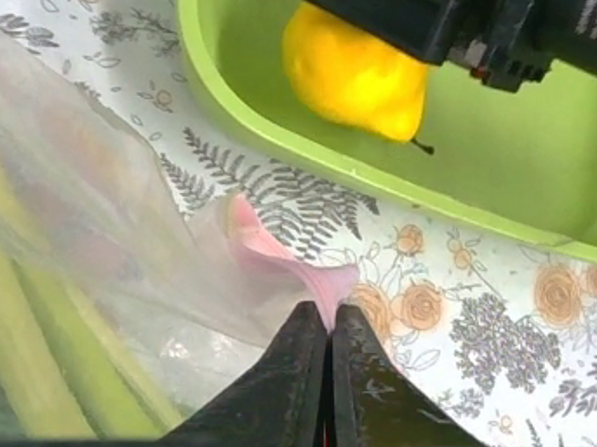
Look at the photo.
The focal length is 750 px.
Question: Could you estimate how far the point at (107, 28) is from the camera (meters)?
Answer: Roughly 0.385 meters from the viewpoint.

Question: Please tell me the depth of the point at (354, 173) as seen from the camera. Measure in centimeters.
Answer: Looks like 33.8 centimeters.

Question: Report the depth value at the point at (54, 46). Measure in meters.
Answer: I'd say 0.373 meters.

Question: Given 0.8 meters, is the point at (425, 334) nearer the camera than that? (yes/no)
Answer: yes

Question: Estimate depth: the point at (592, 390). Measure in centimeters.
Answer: 47.8 centimeters.

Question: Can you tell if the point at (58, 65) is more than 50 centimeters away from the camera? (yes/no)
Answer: no

